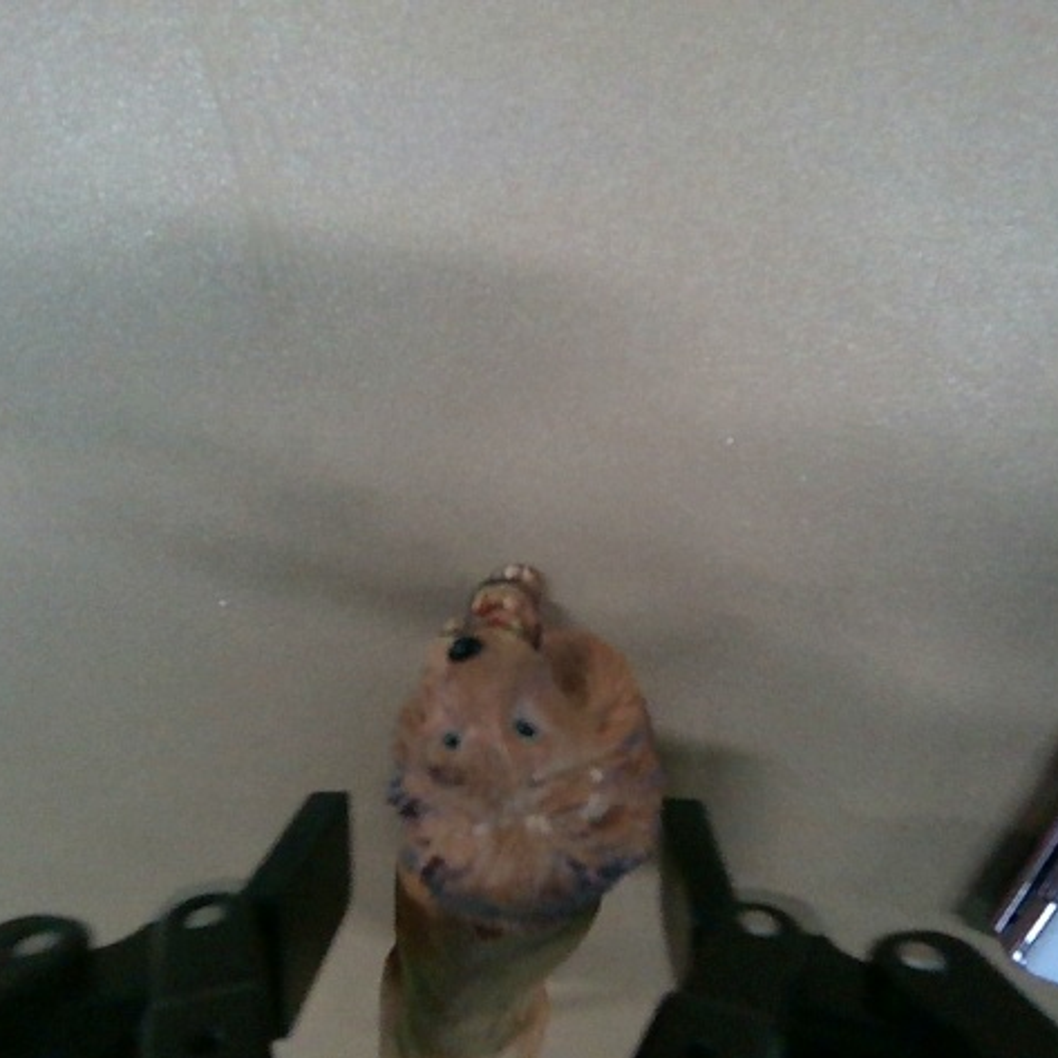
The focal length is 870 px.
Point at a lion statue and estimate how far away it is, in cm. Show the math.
Position in the image: (513, 795)
Edge pixels: (393, 816), (659, 826)
Span in the image = √((659 − 393)² + (826 − 816)²) = 266 px
Real span ≈ 2.9 cm
Depth = focal length × real span / span in the image = 870 × 2.9 / 266 = 9.5 cm
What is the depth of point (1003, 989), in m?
0.100
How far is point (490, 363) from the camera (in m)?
0.145
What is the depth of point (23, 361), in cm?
15.4
